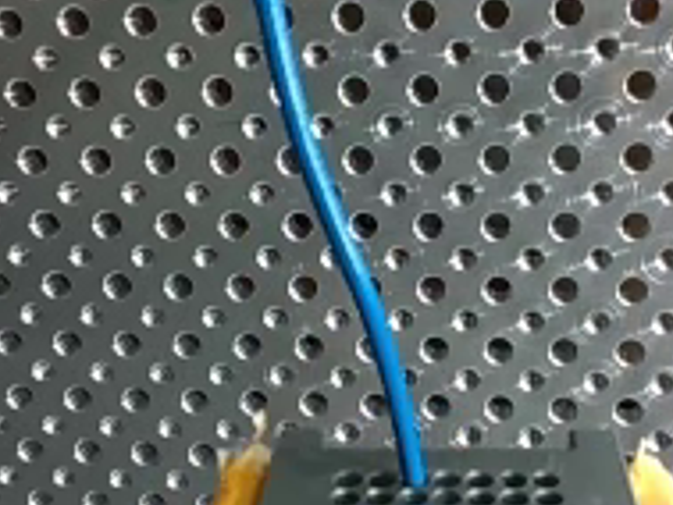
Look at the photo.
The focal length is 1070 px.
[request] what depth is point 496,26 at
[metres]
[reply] 0.300 metres.
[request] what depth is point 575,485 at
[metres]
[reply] 0.113 metres.
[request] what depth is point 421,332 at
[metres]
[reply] 0.329 metres.
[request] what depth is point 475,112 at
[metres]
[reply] 0.304 metres.
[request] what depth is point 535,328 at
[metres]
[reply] 0.322 metres.
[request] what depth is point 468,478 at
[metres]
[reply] 0.115 metres.
